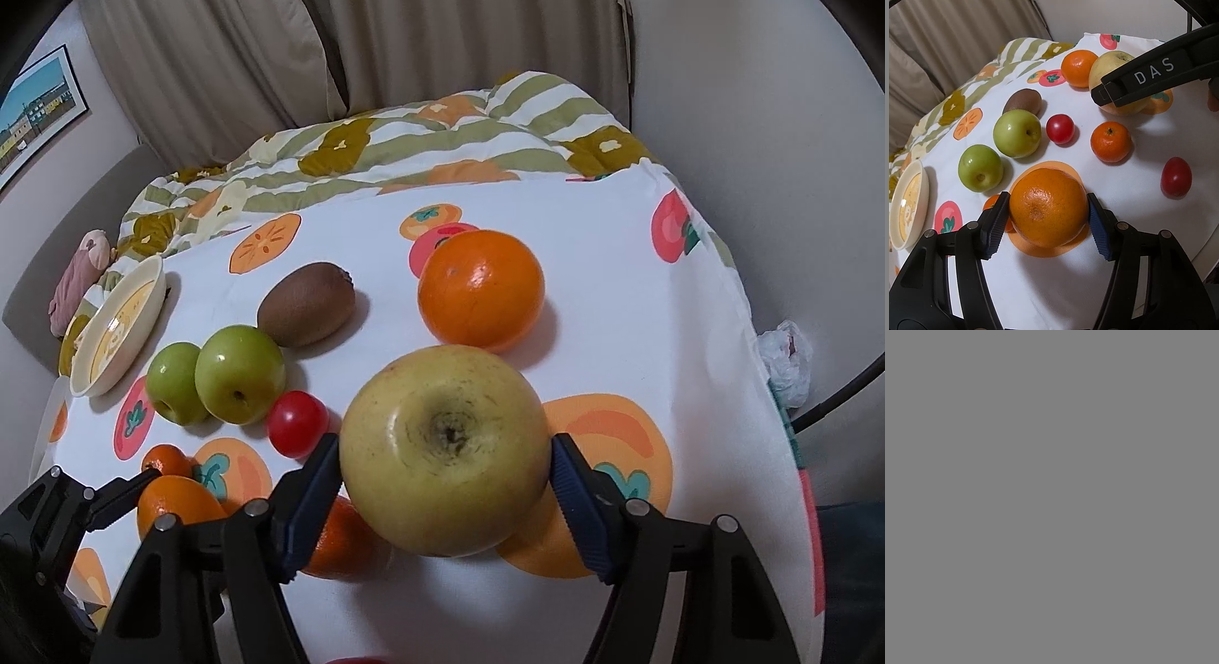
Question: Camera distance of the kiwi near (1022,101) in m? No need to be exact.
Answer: It's roughly 0.19 m from the lens.

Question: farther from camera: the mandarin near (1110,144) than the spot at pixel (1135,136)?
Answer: no

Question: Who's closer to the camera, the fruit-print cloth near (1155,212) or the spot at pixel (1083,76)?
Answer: It looks like the fruit-print cloth near (1155,212) is nearer.

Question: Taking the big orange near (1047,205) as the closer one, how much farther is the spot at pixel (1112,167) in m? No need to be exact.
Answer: The spot at pixel (1112,167) is 0.05 m farther back.

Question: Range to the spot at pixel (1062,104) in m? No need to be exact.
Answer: It's 0.21 m away.

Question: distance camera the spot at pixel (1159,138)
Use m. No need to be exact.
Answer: About 0.14 m.

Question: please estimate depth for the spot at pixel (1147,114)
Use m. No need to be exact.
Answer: Somewhere near 0.15 m.

